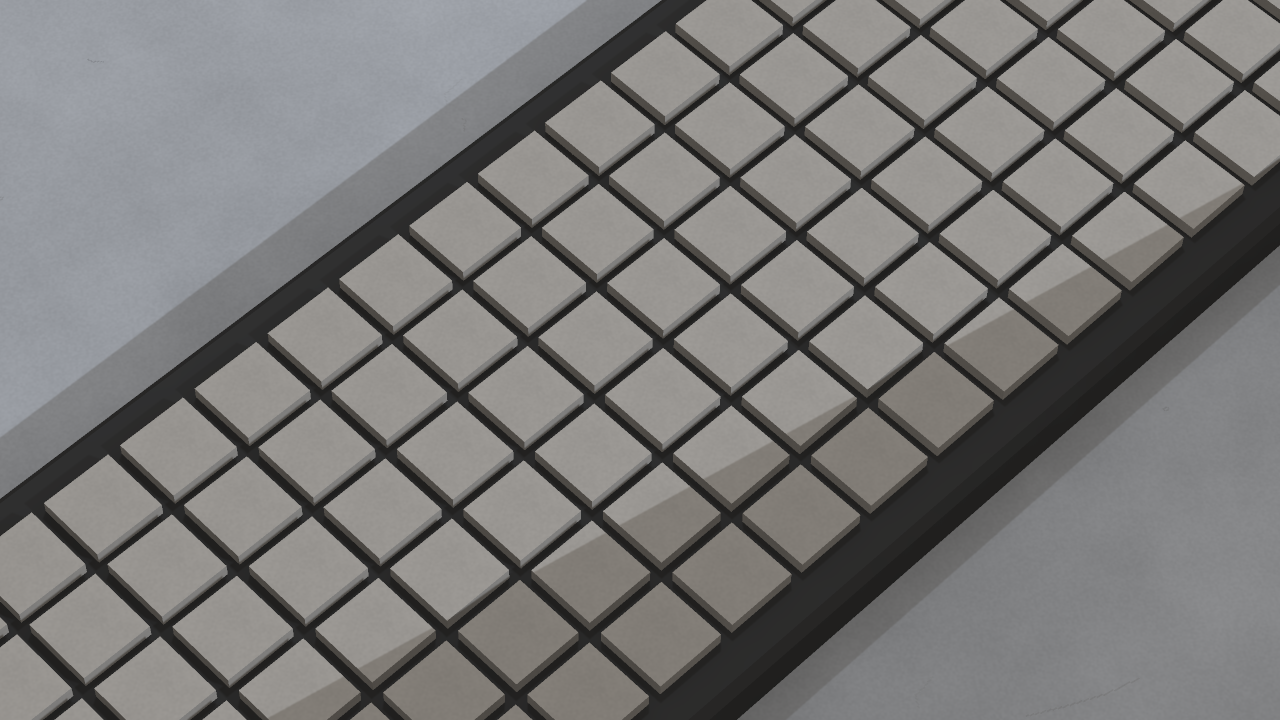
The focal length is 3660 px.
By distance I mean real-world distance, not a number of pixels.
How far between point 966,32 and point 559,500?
0.144 meters

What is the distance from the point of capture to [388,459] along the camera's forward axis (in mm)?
714

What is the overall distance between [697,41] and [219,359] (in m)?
0.124

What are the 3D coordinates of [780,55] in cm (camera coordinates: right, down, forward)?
(2.9, -6.4, 76.8)

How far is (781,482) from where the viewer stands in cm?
70.8

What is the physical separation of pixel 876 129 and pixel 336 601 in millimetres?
154

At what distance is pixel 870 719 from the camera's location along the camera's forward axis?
0.699 metres

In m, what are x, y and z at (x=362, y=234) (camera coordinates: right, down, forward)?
(-0.056, -0.025, 0.744)

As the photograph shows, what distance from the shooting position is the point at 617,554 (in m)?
0.699

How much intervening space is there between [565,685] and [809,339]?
3.69 inches

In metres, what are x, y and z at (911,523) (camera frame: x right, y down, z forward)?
(0.052, 0.032, 0.707)

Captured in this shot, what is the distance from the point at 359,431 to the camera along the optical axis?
0.717 m

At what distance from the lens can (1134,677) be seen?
2.312 ft

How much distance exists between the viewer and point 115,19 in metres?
0.793

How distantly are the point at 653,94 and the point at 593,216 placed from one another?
0.034 m

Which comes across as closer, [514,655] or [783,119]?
[514,655]

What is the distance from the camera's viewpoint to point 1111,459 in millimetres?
732

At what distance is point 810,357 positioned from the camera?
72.9cm

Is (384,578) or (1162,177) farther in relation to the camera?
(1162,177)

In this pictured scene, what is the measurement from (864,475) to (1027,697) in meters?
0.053
